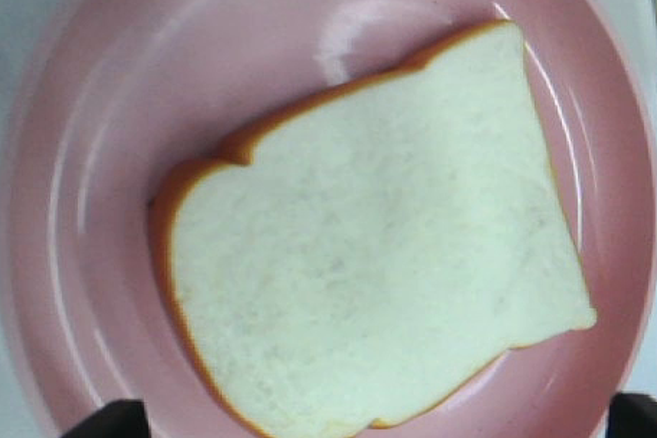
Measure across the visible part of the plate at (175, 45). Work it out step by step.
True span ~ 20.9 cm
Opposite edges: (0, 271), (654, 271)
Span in the image = 654 - 0 = 654 px
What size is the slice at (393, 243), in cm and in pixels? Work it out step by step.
True span ~ 12.7 cm
Opposite edges: (182, 334), (550, 176)
Span in the image = sqrt((550 - 182)**2 + (334 - 176)**2) = 400 px
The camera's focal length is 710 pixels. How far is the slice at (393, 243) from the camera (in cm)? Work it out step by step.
Distance = focal length * true span / span in the image = 710 * 12.7 / 400 = 22.5 cm
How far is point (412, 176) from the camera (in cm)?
21.1
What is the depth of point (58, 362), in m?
0.18
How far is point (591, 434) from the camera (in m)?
0.25
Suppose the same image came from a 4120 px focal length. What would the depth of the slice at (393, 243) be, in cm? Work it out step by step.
Distance = focal length * true span / span in the image = 4120 * 12.7 / 400 = 130.8 cm
